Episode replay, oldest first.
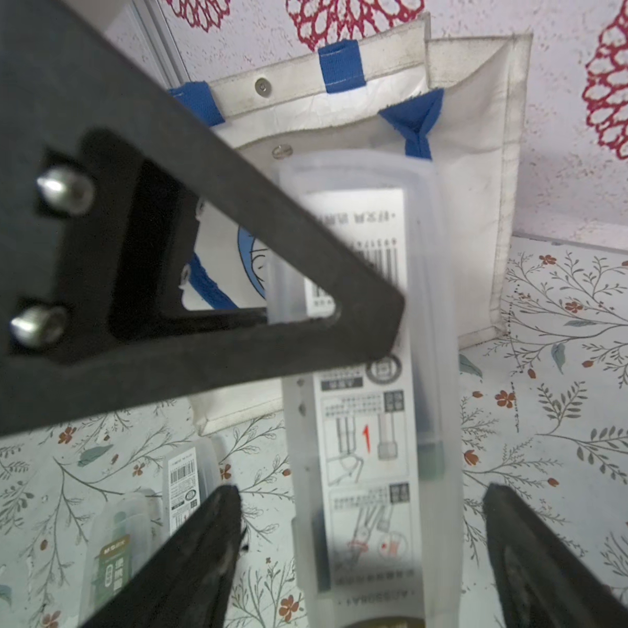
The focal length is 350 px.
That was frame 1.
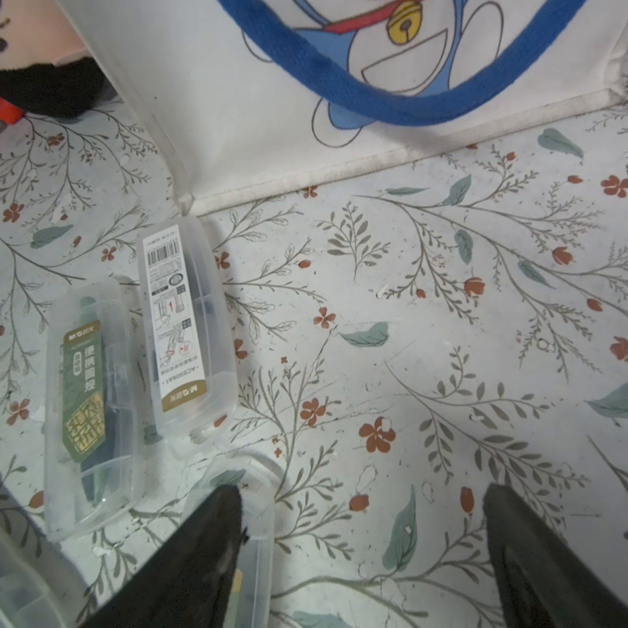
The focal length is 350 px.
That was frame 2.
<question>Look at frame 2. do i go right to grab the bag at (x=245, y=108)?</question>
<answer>no</answer>
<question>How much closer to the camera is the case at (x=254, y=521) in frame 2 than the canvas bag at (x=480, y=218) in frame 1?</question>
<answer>12 cm</answer>
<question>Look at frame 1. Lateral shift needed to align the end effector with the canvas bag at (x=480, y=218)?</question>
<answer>9 cm to the right</answer>
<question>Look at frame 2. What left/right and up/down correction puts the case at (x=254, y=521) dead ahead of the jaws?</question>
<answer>5 cm to the left and 7 cm down</answer>
